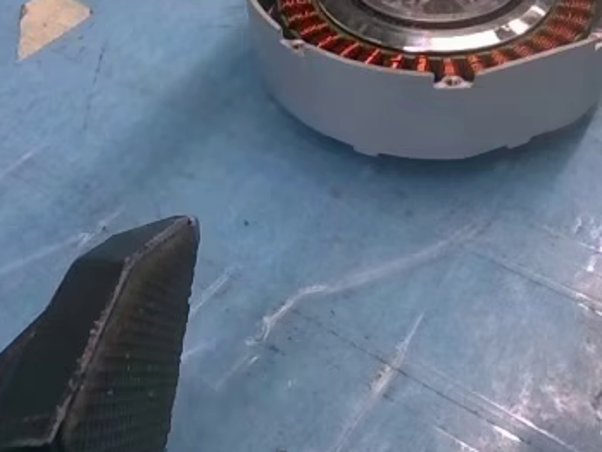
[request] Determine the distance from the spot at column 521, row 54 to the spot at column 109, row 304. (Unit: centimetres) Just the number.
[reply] 10.9
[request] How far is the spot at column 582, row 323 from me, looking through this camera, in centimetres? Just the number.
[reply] 13.5
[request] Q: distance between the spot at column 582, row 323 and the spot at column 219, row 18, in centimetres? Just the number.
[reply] 13.7
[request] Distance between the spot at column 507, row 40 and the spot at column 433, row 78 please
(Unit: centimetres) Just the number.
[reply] 2.6
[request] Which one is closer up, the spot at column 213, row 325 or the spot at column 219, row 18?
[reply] spot at column 213, row 325
